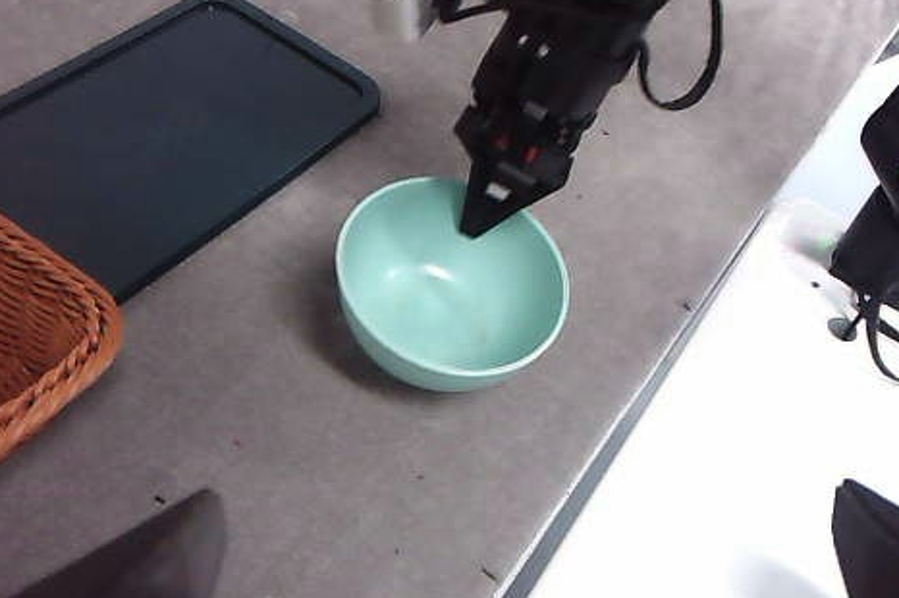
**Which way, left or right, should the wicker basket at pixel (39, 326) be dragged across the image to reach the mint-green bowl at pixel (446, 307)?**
right

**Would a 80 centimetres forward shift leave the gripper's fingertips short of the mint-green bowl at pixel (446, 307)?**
no

